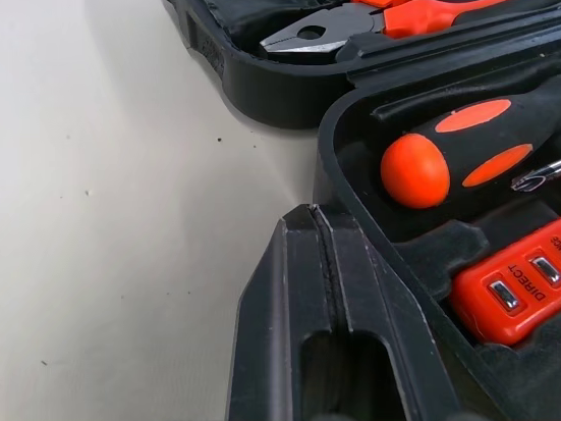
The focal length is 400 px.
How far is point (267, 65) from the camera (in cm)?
12.7
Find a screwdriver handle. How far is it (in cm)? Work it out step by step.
Position in the image: (463, 151)
Opposite edges: (472, 103), (506, 171)
Size in pixels = sqrt((506 - 472)^2 + (171 - 103)^2) = 76 px
Actual size ≈ 2.3 cm
Depth = focal length * actual size / size in pixels = 400 * 2.3 / 76 = 12.1 cm
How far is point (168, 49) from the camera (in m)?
0.178
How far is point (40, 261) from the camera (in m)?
0.114
